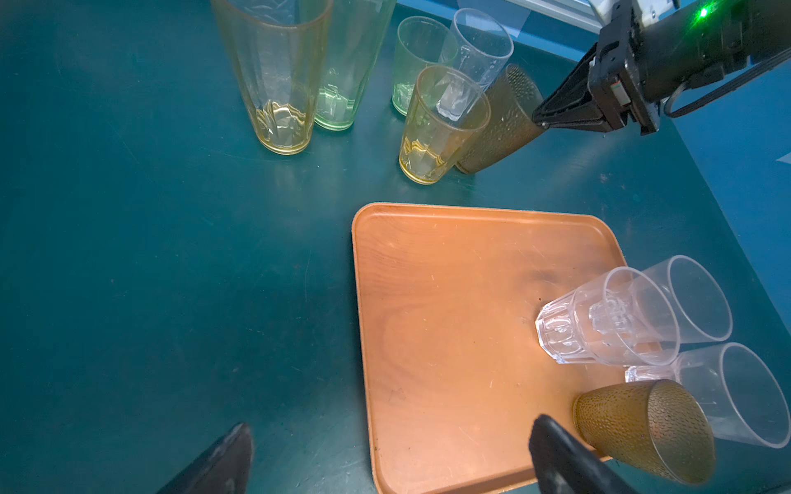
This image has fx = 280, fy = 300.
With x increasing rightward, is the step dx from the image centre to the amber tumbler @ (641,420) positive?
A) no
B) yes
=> B)
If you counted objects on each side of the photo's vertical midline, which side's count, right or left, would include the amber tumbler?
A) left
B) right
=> B)
